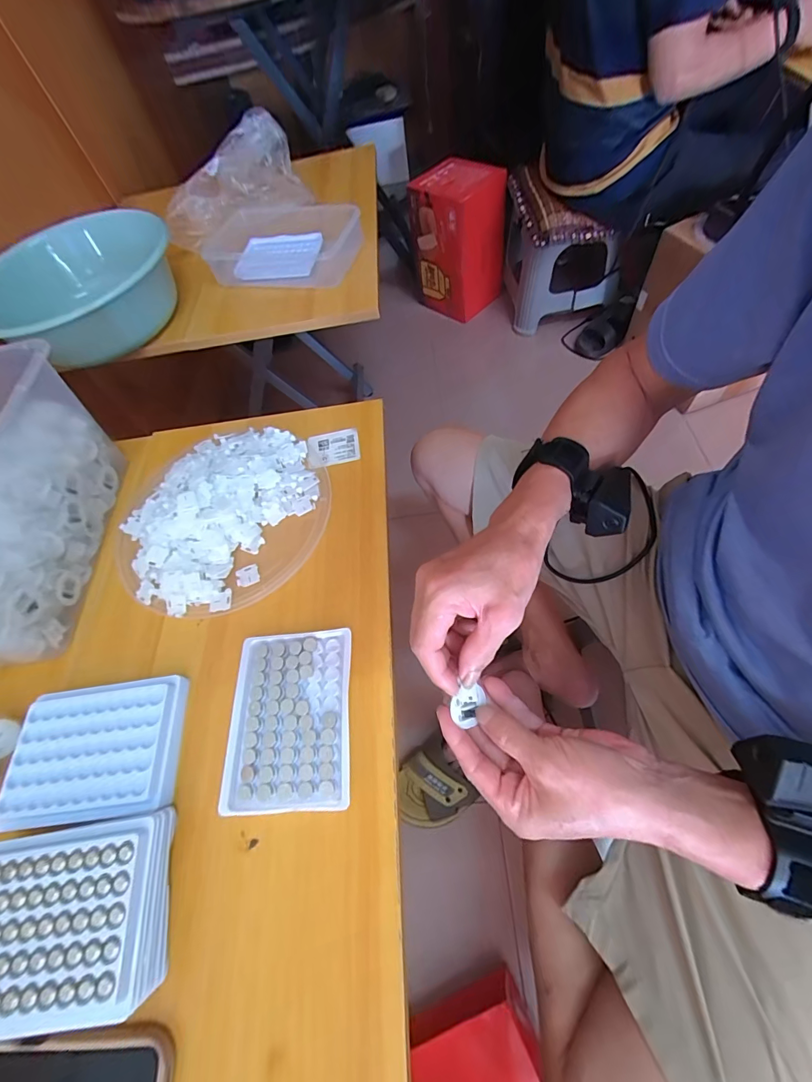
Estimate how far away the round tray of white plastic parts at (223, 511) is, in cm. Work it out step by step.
Edges: (119, 526), (325, 526)
Actual size ≈ 21.6 cm
Apparent size = 325 − 119 = 206 px
Focal length ≈ 400 px
Distance from the camera = focal length × actual size ÷ apparent size = 400 × 21.6 ÷ 206 = 41.9 cm
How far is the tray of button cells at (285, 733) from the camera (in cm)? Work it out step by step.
Edges: (282, 635), (282, 814)
Actual size ≈ 14.2 cm
Apparent size = 814 − 635 = 179 px
Distance from the camera = focal length × actual size ÷ apparent size = 400 × 14.2 ÷ 179 = 31.7 cm
